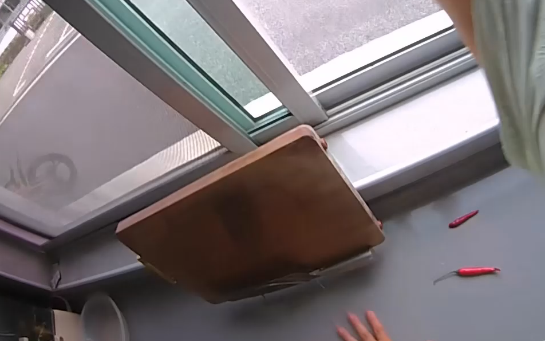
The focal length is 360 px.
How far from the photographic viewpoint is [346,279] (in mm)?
649

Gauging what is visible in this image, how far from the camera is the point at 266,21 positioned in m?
2.45

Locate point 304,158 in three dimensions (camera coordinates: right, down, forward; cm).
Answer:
(4.1, -1.6, 46.3)

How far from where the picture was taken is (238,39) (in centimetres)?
45.8

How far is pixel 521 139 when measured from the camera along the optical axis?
17.6cm

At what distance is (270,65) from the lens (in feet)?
1.66

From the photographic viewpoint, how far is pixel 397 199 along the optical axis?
27.14 inches

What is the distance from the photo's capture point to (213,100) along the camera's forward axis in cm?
56.7

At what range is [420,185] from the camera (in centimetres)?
64.3

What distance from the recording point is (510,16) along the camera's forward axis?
0.14 metres
